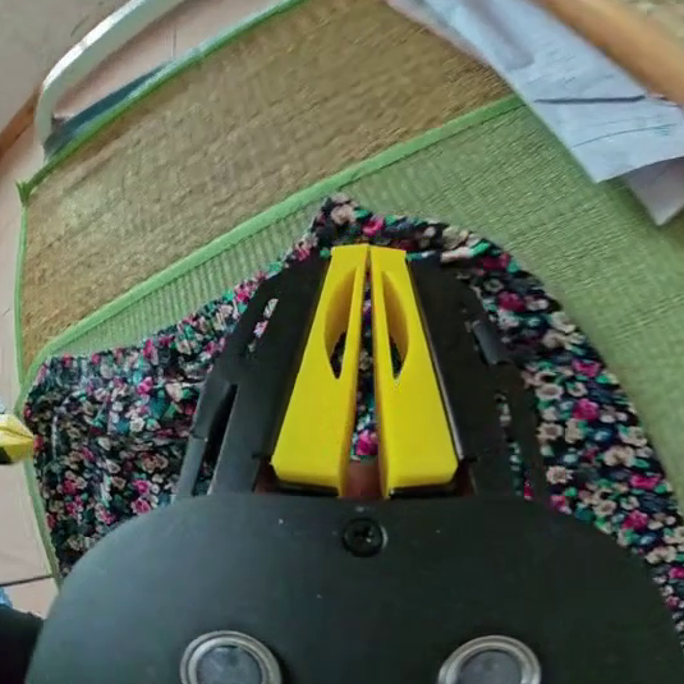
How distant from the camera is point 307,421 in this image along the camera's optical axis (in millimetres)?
72

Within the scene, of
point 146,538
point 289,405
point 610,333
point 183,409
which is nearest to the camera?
point 146,538

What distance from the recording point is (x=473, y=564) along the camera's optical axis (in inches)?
1.86

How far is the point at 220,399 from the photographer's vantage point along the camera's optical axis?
0.08 meters

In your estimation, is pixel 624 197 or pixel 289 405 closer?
pixel 289 405

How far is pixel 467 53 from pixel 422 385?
27.4 centimetres

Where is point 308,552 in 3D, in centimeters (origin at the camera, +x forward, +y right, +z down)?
(5.0, -0.5, 3.2)

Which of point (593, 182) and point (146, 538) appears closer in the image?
point (146, 538)

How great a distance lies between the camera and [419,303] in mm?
93

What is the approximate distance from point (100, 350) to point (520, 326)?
12.73 inches

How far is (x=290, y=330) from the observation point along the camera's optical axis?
0.289 feet

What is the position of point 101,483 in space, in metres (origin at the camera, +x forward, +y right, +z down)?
(0.258, -0.198, 0.127)

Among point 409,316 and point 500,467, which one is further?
point 409,316

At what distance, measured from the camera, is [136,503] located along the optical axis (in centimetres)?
25.3

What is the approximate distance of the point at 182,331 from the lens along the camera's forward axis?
0.814ft

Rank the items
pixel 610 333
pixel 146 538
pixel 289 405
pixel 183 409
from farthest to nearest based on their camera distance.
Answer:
pixel 183 409 > pixel 610 333 > pixel 289 405 > pixel 146 538

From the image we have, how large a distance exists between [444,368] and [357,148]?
204 mm

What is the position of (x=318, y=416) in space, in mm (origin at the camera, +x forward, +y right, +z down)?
(73, -5, 15)

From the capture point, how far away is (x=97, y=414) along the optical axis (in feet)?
0.84

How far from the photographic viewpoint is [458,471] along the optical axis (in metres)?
0.07

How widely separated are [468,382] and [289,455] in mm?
40

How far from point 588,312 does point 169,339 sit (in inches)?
10.79

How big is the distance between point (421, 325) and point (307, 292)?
0.03 meters
